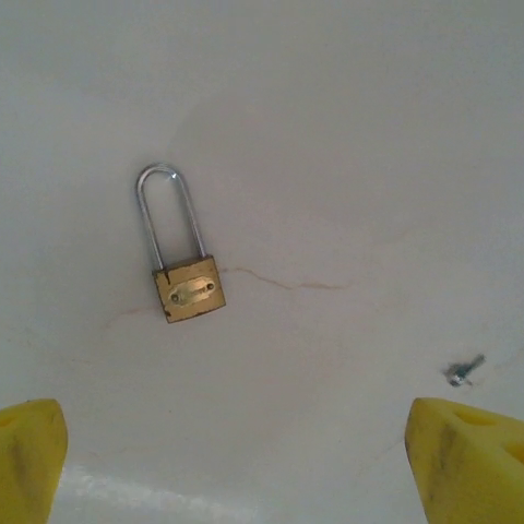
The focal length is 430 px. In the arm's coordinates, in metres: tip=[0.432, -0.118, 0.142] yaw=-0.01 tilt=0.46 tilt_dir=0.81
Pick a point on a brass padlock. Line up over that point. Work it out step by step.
Brass padlock: at (189, 286)
Where the gripper would land: (155, 306)
Offset right in the image ≈ 0.015 m
Offset up in the image ≈ 0.010 m
Image right, in the arm's axes = (cos(yaw), sin(yaw)) = (cos(-0.01), sin(-0.01)) = (1.000, -0.010)
Image up, in the arm's axes = (-sin(yaw), cos(yaw)) = (0.010, 1.000)
Move = offset right × image right + offset up × image up = 0.015 × (1.000, -0.010) + 0.010 × (0.010, 1.000) = (0.015, 0.010) m
Goal = tip + move = (0.432, -0.118) + (0.015, 0.010) = (0.447, -0.108) m
Distance to move = √(0.015² + 0.010²) = 0.018 m
Lined up before the move (within 0.02 m)? 0.018 < 0.02, so yes
